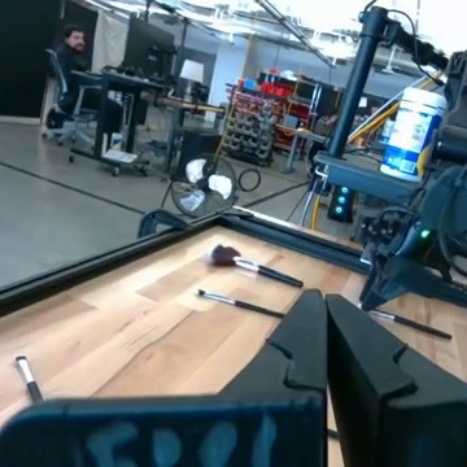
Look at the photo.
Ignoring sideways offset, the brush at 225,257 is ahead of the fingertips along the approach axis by 341 mm.
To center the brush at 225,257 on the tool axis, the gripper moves 85 mm to the left and 128 mm down.
